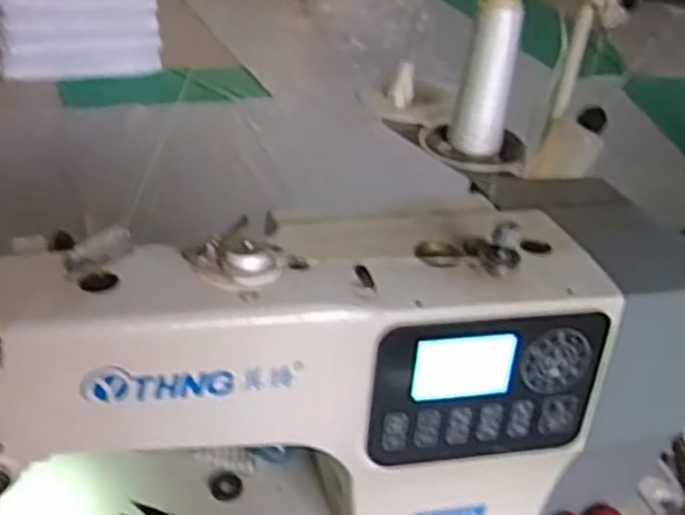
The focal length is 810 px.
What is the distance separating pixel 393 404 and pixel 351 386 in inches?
1.19

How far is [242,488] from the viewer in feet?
2.004

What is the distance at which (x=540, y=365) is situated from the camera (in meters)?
0.496

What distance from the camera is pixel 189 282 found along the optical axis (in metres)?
0.448

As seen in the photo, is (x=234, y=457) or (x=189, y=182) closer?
(x=234, y=457)

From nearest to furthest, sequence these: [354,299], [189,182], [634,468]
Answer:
[354,299] < [634,468] < [189,182]

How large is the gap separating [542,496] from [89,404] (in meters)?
0.337

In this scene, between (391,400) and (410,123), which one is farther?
(410,123)

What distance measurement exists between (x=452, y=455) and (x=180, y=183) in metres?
2.106

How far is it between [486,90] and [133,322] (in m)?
0.574

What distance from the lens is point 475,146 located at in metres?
0.913

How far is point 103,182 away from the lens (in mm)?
2538

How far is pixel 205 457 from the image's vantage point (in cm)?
62.8

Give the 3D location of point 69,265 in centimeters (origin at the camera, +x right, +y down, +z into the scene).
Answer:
(-15.3, 0.4, 44.3)

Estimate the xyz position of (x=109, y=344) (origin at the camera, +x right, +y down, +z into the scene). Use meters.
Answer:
(-0.123, 0.046, 0.416)

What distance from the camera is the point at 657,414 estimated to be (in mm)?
588

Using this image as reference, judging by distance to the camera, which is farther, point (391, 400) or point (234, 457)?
point (234, 457)

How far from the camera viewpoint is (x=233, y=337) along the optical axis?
432 millimetres

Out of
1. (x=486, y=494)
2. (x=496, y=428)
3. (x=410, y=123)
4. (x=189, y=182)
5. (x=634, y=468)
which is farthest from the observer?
(x=189, y=182)

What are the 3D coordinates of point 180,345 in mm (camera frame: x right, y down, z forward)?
(-87, 47, 427)

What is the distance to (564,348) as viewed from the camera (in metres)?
0.494

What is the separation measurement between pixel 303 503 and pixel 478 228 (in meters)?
0.254

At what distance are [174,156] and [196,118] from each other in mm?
199
